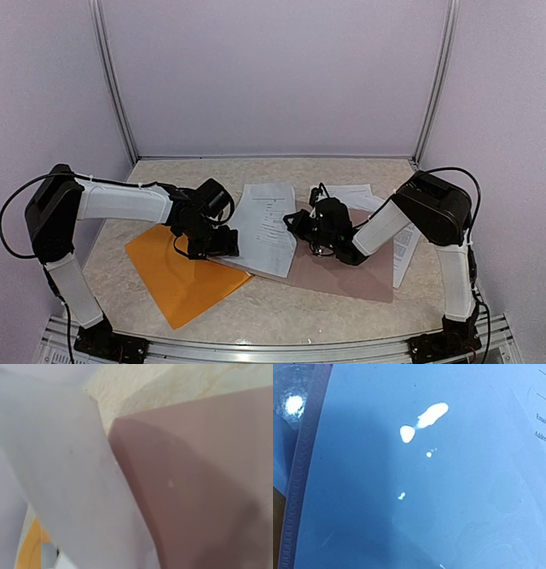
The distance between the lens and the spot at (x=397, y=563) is 0.101 metres.
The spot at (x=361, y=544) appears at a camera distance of 0.094 metres.
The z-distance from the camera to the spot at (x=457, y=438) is 0.110 metres.
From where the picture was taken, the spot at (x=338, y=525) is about 0.090 metres away.
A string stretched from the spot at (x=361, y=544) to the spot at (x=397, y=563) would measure 0.018 metres.
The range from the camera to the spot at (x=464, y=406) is 0.111 metres.
